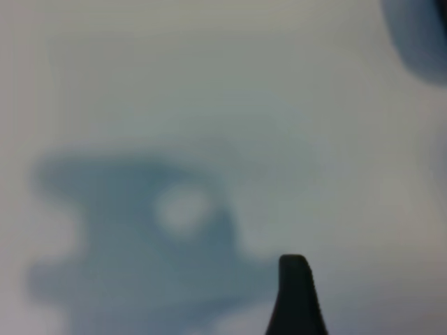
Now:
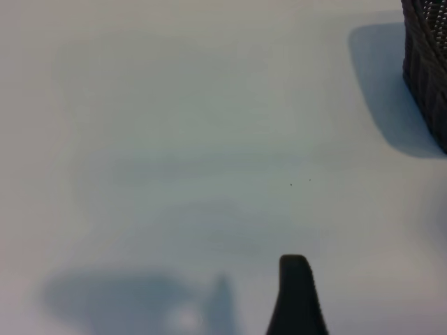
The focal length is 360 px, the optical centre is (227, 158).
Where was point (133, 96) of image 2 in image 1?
[110, 10]
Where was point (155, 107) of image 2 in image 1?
[138, 26]
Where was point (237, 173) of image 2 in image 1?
[236, 112]
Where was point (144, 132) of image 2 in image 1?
[127, 59]
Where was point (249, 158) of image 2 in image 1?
[251, 94]
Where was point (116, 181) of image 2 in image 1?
[97, 118]
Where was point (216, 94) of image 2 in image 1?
[213, 10]
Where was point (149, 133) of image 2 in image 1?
[133, 60]
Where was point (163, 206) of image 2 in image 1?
[152, 150]
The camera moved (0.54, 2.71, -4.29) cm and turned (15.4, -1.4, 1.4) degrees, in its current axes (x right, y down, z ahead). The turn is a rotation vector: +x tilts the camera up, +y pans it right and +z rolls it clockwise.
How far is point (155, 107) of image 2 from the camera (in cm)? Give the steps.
Same point in image 1: (138, 26)
Lens distortion: small
With the camera's turn undone = (138, 26) rotated by (-15.4, 1.4, -1.4) degrees = (150, 131)
Parallax in y = 131 − 107 = 24 px
Pixels from centre = 131 − 158 = -27 px
Depth = (focal length × move down − pixels from centre × move ahead) ÷ parallax = (360 × 2.71 − (-27) × (-4.29)) ÷ 24 = (975.6 − 115.83) ÷ 24 = 859.77 ÷ 24 = 35.8 cm
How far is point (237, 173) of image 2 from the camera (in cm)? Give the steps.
Same point in image 1: (236, 112)
Lens distortion: small
With the camera's turn undone = (236, 112) rotated by (-15.4, 1.4, -1.4) degrees = (245, 209)
Parallax in y = 209 − 173 = 36 px
Pixels from centre = 209 − 158 = 51 px
Depth = (focal length × move down − pixels from centre × move ahead) ÷ parallax = (360 × 2.71 − 51 × (-4.29)) ÷ 36 = (975.6 − (-218.79)) ÷ 36 = 1194.39 ÷ 36 = 33.2 cm
